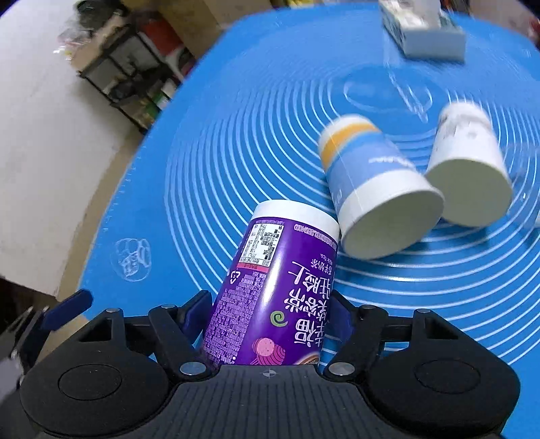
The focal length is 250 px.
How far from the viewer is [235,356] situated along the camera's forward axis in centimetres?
10.0

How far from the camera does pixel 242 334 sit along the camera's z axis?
0.103m

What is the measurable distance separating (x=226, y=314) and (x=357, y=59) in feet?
1.076

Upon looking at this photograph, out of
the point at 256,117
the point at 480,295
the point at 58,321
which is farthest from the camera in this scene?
the point at 256,117

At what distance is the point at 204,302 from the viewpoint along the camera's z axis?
0.130m

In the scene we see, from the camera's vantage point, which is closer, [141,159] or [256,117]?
[256,117]

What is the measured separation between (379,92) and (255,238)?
0.225 m

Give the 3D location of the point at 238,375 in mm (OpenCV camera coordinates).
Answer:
(-7, 34, 56)

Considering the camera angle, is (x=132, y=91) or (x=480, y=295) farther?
(x=132, y=91)

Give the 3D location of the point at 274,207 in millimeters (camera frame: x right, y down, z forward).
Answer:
(4, -16, 127)

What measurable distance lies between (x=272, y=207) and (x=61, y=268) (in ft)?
4.786

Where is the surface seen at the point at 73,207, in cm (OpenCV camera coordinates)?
(-99.8, -16.4, 102.2)

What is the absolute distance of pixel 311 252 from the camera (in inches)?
4.61

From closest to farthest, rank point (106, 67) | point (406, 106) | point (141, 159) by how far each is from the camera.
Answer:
point (406, 106) < point (141, 159) < point (106, 67)

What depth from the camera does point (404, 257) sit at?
163 millimetres

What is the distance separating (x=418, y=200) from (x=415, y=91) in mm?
183

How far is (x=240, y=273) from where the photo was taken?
0.118 metres

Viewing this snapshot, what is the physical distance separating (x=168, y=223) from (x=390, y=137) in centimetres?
23.8

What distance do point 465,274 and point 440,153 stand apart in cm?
8.7

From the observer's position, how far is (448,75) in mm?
196

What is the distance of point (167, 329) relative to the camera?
0.079m

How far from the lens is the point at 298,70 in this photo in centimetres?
27.6

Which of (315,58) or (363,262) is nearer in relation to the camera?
(363,262)
